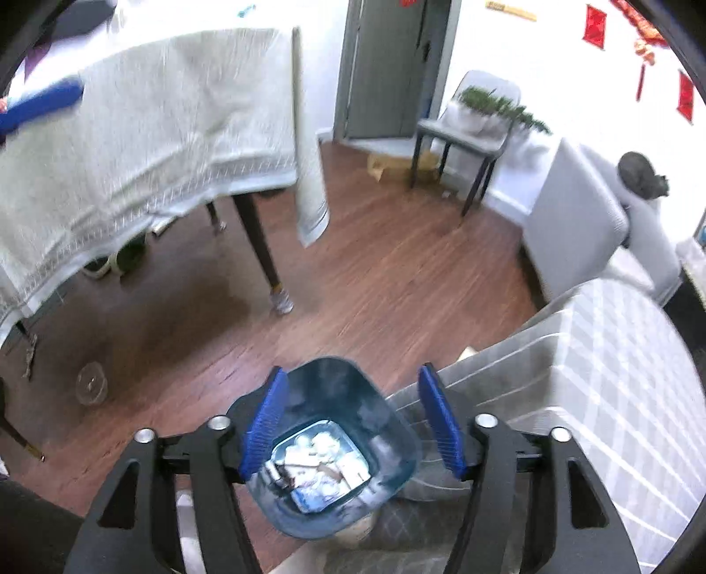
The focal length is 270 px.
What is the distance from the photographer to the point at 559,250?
75.9 cm

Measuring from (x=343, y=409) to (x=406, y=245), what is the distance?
0.753 metres

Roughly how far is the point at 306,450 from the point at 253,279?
57.6 centimetres

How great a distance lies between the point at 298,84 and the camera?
32.5cm

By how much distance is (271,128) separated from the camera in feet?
1.129

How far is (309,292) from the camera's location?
33.82 inches

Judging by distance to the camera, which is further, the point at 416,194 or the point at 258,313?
the point at 416,194

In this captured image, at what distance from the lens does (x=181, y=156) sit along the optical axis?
0.936ft

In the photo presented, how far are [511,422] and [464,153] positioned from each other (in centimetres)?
168.7

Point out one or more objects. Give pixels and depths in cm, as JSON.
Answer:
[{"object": "trash", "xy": [318, 459], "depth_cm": 51.8}]

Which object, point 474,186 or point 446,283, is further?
point 474,186

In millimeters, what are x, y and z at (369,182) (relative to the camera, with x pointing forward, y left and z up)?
(1468, -99, 663)

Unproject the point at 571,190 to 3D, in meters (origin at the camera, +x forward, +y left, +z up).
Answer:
(0.675, -0.783, 0.384)

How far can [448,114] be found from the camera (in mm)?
1036

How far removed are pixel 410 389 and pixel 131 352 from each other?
31.69 inches

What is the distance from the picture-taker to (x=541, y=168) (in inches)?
44.11

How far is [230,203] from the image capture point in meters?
1.191

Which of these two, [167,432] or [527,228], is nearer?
[167,432]
